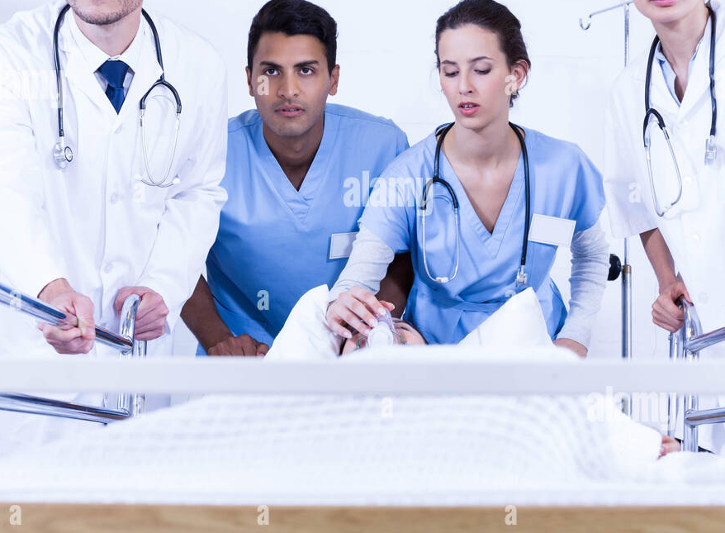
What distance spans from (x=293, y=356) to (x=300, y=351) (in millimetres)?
22

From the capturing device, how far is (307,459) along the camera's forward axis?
84 centimetres

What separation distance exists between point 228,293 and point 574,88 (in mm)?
939

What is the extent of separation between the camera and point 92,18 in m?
1.99

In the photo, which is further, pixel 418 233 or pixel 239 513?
pixel 418 233

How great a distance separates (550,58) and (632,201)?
0.42m

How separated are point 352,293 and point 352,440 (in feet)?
2.96

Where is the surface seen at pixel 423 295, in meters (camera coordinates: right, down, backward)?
(0.13, 0.06, -1.94)

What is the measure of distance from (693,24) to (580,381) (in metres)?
1.43

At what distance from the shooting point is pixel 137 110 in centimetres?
193

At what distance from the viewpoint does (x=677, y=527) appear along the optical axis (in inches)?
28.4

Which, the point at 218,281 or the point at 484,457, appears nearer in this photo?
the point at 484,457

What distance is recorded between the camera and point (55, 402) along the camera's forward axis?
1430mm

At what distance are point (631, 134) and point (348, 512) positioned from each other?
148cm

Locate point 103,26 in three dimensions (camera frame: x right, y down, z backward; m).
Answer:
(-0.56, -0.52, -2.00)

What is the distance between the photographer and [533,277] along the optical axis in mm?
1930

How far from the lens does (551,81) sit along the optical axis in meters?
2.16

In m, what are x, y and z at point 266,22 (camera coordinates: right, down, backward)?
(-0.22, -0.56, -2.13)

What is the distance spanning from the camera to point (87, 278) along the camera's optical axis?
1915 mm

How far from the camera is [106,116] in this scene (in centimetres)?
191
